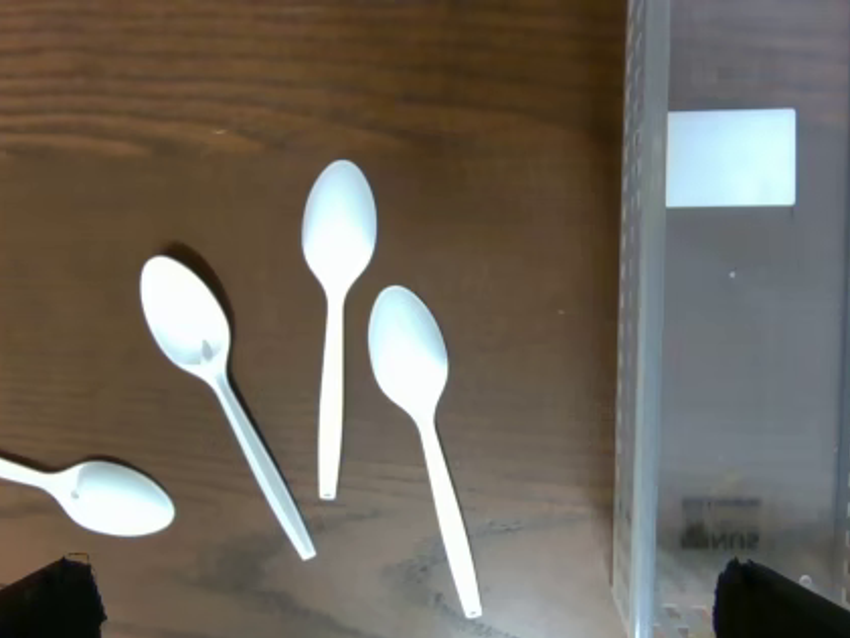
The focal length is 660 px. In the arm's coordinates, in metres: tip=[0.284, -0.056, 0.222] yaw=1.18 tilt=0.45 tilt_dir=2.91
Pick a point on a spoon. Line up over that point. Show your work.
Spoon: at (405, 341)
Going straight down, the gripper lands at: (432, 429)
Gap right in the image: about -0.014 m
Gap up in the image: about 0.043 m
Image right, in the arm's axes = (cos(yaw), sin(yaw)) = (cos(1.18), sin(1.18)) = (0.381, 0.925)
Image up, in the arm's axes = (-sin(yaw), cos(yaw)) = (-0.925, 0.381)
Move = gap right * image right + gap up * image up = -0.014 * (0.381, 0.925) + 0.043 * (-0.925, 0.381) = (-0.045, 0.003) m
New position = tip + move = (0.284, -0.056) + (-0.045, 0.003) = (0.239, -0.053) m
Length of the move = sqrt((-0.045)^2 + 0.003^2) = 0.045 m
Already lined up (within 0.02 m)? 0.045 >= 0.02, so no
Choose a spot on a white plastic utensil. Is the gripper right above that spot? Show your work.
White plastic utensil: at (338, 231)
Going straight down, the gripper lands at: (432, 429)
Gap right in the image: about -0.047 m
Gap up in the image: about 0.096 m
Image right, in the arm's axes = (cos(yaw), sin(yaw)) = (cos(1.18), sin(1.18)) = (0.381, 0.925)
Image up, in the arm's axes = (-sin(yaw), cos(yaw)) = (-0.925, 0.381)
Move = gap right * image right + gap up * image up = -0.047 * (0.381, 0.925) + 0.096 * (-0.925, 0.381) = (-0.107, -0.007) m
New position = tip + move = (0.284, -0.056) + (-0.107, -0.007) = (0.177, -0.063) m
Length of the move = sqrt((-0.107)^2 + (-0.007)^2) = 0.107 m
Lined up (within 0.02 m)? 0.107 >= 0.02, so no
